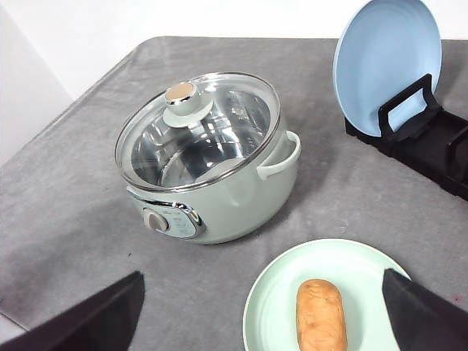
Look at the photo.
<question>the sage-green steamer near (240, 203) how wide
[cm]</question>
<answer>21.9</answer>
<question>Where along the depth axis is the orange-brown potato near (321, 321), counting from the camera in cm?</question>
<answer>37.9</answer>
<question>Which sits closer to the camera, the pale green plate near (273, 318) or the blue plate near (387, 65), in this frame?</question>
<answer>pale green plate</answer>
